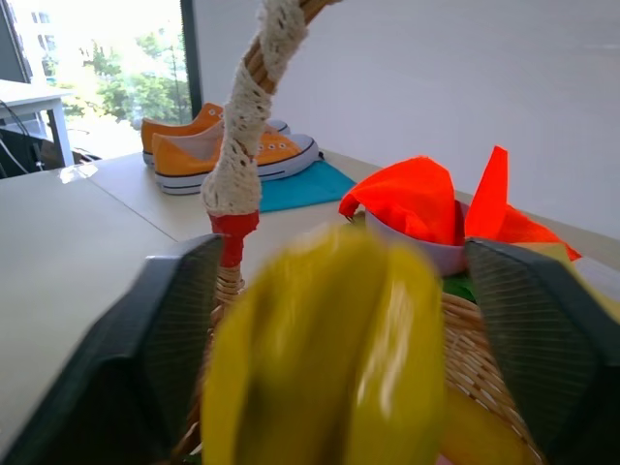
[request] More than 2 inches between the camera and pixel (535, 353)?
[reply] yep
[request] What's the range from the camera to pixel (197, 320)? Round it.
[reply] 3 inches
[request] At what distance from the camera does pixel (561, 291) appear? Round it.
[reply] 3 inches
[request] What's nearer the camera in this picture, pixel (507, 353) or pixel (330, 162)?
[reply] pixel (507, 353)
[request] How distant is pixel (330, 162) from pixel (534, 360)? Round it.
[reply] 28 inches
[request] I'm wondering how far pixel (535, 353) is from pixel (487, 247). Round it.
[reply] 1 inch
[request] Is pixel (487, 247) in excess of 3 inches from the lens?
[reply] yep
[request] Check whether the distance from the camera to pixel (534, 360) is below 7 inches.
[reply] yep
